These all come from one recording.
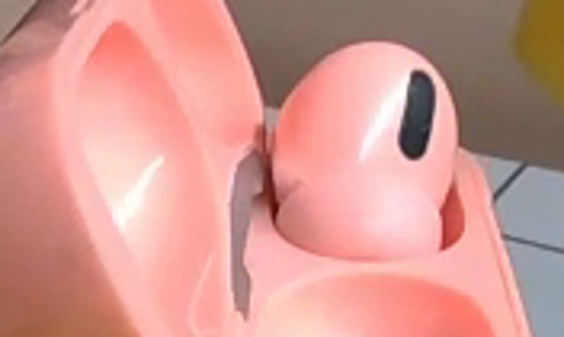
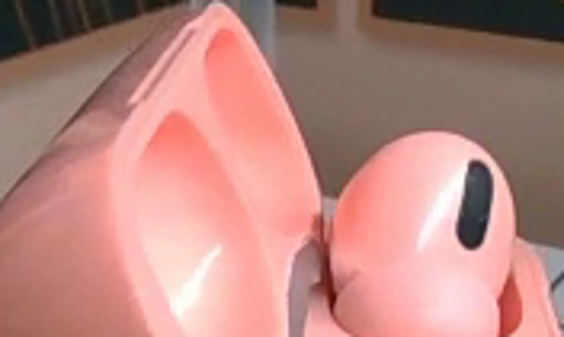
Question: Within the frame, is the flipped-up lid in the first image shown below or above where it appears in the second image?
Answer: Above

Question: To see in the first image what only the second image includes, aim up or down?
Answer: Up

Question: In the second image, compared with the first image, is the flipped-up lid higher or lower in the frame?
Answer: Lower

